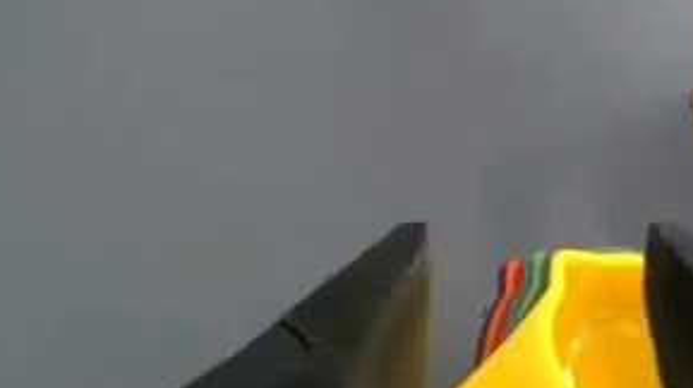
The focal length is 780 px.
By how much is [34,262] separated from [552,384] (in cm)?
17.3

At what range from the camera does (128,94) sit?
1.064 feet

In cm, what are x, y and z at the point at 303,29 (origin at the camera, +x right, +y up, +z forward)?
(-1.9, 7.5, 36.3)

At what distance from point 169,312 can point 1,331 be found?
4.6 centimetres

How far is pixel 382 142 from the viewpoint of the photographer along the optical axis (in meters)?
0.318

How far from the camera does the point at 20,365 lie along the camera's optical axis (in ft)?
0.807

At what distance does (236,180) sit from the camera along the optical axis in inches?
11.74

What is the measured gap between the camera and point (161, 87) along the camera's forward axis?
12.96 inches

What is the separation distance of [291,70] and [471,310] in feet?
0.449

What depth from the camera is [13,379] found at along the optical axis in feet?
0.797

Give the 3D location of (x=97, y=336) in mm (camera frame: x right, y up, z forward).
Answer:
(-73, -42, 253)

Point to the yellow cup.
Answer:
(571, 377)

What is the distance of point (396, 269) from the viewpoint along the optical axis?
0.295 ft

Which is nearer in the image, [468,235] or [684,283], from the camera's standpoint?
[684,283]

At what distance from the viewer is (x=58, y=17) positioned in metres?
0.353

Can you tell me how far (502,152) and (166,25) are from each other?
6.20 inches

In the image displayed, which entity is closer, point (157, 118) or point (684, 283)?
point (684, 283)

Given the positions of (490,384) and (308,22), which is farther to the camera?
(308,22)
